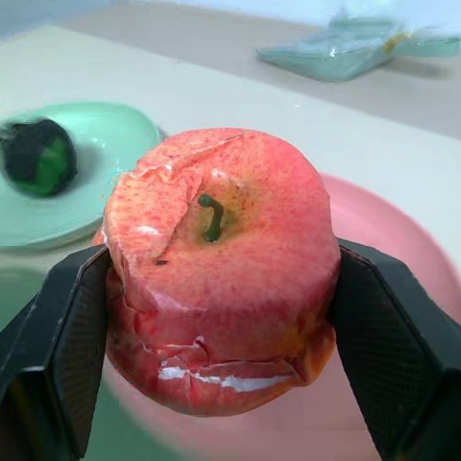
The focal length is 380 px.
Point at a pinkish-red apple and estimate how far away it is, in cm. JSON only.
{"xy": [220, 328], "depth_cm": 7.2}
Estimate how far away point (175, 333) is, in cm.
7.4
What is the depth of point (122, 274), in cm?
8.1
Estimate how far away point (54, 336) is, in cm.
6.1
